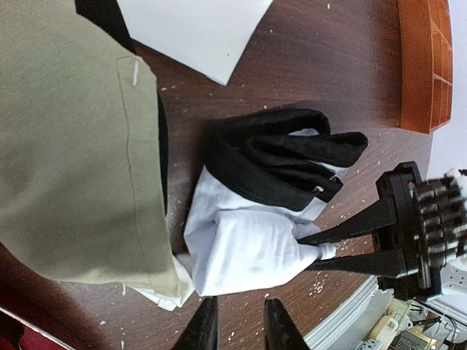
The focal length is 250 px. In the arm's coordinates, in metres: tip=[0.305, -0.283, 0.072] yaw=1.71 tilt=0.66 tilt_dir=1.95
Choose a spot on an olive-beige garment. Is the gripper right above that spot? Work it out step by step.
Olive-beige garment: pixel (82, 209)
Going straight down, the gripper lands at: (190, 256)
Error right in the image: about -0.050 m
Error up in the image: about 0.046 m
Image right, in the arm's axes = (cos(yaw), sin(yaw)) = (cos(1.71), sin(1.71)) = (-0.139, 0.990)
Image up, in the arm's axes = (-sin(yaw), cos(yaw)) = (-0.990, -0.139)
Move = error right * image right + error up * image up = -0.050 * (-0.139, 0.990) + 0.046 * (-0.990, -0.139) = (-0.039, -0.056) m
Goal = tip + move = (0.305, -0.283) + (-0.039, -0.056) = (0.266, -0.339) m
Length of the move = sqrt((-0.039)^2 + (-0.056)^2) = 0.068 m
Lined up (within 0.02 m)? 0.068 >= 0.02, so no
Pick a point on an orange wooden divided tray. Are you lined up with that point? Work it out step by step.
Orange wooden divided tray: pixel (425, 25)
Going straight down, the gripper lands at: (190, 256)
Error right in the image: about 0.327 m
Error up in the image: about 0.219 m
Image right, in the arm's axes = (cos(yaw), sin(yaw)) = (cos(1.71), sin(1.71)) = (-0.139, 0.990)
Image up, in the arm's axes = (-sin(yaw), cos(yaw)) = (-0.990, -0.139)
Move = error right * image right + error up * image up = 0.327 * (-0.139, 0.990) + 0.219 * (-0.990, -0.139) = (-0.262, 0.293) m
Goal = tip + move = (0.305, -0.283) + (-0.262, 0.293) = (0.043, 0.010) m
Length of the move = sqrt((-0.262)^2 + 0.293^2) = 0.393 m
Lined up (within 0.02 m)? 0.393 >= 0.02, so no
